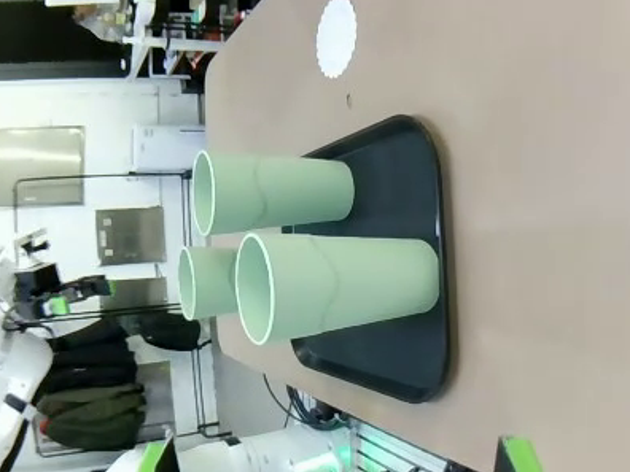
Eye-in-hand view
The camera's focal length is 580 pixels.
Q1. Tell me the distance from the viewpoint to the coaster at (336, 35).
A1. Looks like 25.2 inches.

Q2. Range to the tray at (422, 193)?
A2. I'd say 19.8 inches.

Q3. Please tell me the depth of pixel (31, 104) as seen from the camera.
A3. 150.6 inches.

